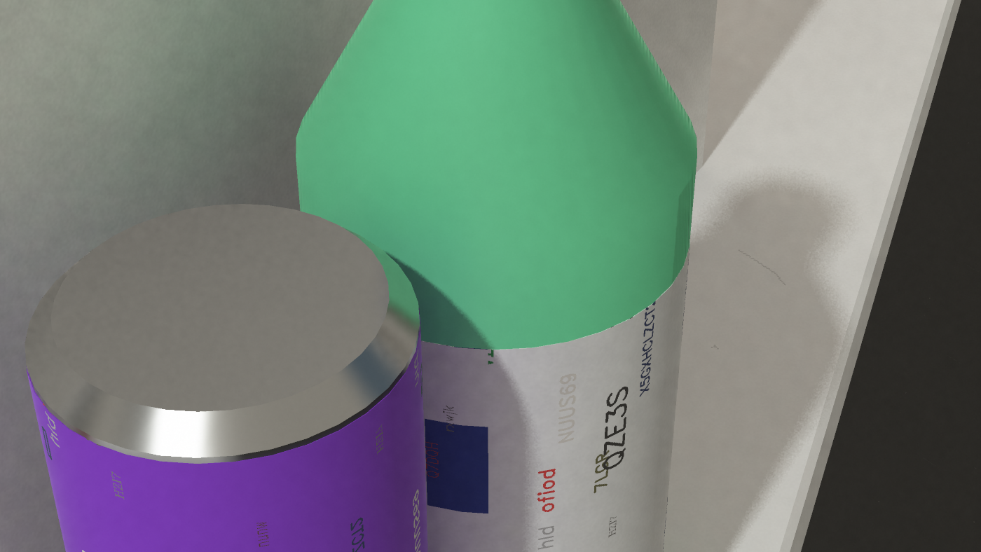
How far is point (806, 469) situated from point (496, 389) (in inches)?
5.85

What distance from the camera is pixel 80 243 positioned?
27.7 centimetres

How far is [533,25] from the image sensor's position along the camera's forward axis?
0.818 ft

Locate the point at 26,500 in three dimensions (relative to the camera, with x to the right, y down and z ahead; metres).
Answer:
(-0.078, 0.038, 0.288)

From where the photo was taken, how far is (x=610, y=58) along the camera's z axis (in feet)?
0.844

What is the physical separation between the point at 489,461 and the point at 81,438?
0.270 ft

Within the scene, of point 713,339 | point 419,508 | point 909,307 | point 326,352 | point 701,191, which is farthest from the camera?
point 909,307

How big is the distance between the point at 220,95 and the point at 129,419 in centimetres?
9.6

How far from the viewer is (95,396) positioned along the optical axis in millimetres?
214

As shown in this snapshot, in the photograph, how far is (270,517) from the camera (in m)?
0.218

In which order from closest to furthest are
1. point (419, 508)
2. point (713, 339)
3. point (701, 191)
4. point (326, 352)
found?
point (326, 352) → point (419, 508) → point (713, 339) → point (701, 191)

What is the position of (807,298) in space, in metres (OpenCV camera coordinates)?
(0.083, 0.006, 0.447)

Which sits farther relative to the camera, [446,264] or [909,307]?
[909,307]

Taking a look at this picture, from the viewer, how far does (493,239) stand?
25.3 cm

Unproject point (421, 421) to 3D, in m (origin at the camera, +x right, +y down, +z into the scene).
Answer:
(-0.010, 0.020, 0.239)

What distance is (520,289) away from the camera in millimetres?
257

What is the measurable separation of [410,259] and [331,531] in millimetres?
49

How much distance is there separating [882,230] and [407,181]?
9.82 inches

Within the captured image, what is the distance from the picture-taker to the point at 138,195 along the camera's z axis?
28.5 cm

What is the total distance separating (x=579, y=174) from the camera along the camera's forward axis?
25.4cm

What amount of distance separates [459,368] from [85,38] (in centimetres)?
7.7

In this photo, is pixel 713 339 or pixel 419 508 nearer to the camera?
pixel 419 508

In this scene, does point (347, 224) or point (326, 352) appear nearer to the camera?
point (326, 352)
